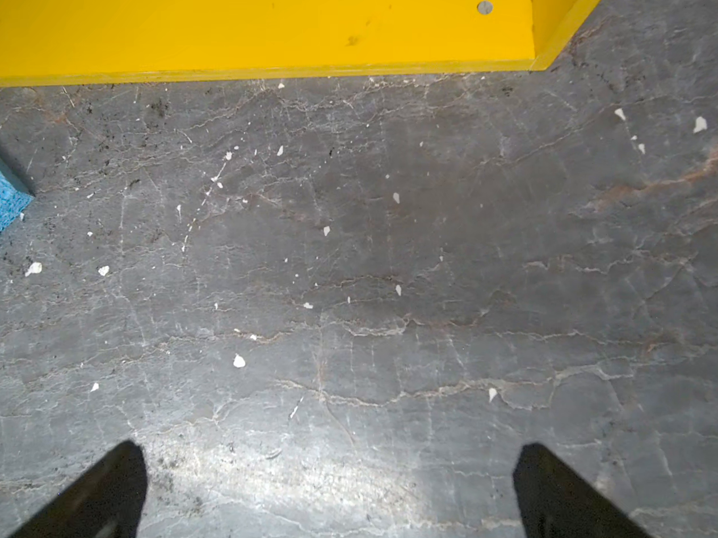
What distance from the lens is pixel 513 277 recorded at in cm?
24.7

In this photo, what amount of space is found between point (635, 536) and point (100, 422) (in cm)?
28.2

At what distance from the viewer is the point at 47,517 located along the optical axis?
0.068 meters

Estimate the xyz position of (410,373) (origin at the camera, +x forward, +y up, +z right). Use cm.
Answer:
(24.4, -6.0, 3.0)

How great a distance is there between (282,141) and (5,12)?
22.9 cm

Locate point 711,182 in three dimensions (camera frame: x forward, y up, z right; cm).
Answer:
(24.8, 5.1, 21.8)

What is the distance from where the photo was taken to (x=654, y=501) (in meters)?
0.236

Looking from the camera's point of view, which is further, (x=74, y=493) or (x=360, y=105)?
(x=360, y=105)

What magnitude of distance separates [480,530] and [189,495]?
0.176 m

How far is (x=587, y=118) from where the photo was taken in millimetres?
253

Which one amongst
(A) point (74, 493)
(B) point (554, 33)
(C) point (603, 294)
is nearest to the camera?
(A) point (74, 493)

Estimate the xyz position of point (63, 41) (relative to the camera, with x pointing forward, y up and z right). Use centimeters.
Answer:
(25.3, 15.4, -21.4)

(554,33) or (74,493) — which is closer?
(74,493)

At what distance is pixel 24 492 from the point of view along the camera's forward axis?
242 millimetres

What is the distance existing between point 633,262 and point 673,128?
86mm

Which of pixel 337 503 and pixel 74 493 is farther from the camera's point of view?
pixel 337 503

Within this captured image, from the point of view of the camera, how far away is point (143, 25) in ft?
0.829

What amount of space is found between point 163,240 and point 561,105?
0.280m

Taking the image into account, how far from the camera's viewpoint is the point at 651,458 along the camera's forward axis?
237 mm

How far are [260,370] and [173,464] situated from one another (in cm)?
7.7

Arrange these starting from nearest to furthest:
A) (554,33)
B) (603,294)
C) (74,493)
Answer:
1. (74,493)
2. (554,33)
3. (603,294)

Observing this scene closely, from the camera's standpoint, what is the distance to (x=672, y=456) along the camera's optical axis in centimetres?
23.7

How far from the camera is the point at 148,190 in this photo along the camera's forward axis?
0.256 m
